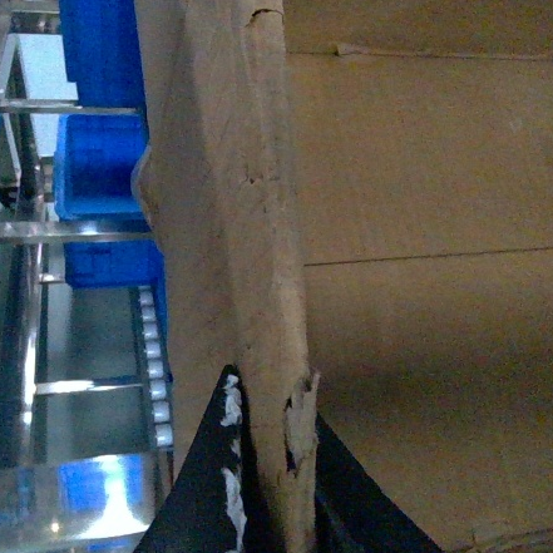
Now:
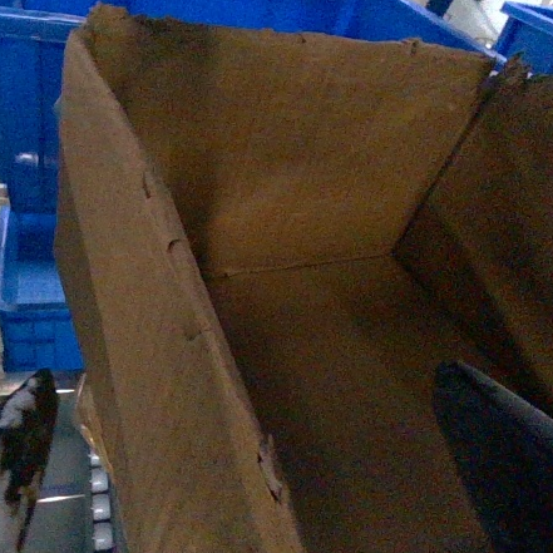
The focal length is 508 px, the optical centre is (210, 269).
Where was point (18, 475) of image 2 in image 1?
on the gripper
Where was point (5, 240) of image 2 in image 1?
[63, 168]
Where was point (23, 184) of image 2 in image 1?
[88, 80]
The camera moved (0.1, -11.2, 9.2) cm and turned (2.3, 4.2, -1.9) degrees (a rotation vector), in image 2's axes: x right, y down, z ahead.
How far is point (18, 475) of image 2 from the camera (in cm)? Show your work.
Same point in image 1: it moves with the camera, so can't triangulate
Depth ≈ 7.9 cm
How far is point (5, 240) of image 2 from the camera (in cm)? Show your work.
Same point in image 1: (63, 168)
Lens distortion: small
With the camera's turn undone = (63, 168) rotated by (-2.3, -4.2, 1.9) degrees = (26, 181)
Shift in y = 181 - 240 = -59 px
Pixels from centre = 181 - 269 = -88 px
Depth = (focal length · move down - pixels from centre · move ahead) / shift = (508 · (-11.2) - (-88) · 9.2) / (-59) = (-5689.6 - (-809.6)) / (-59) = -4880 / (-59) = 82.7 cm
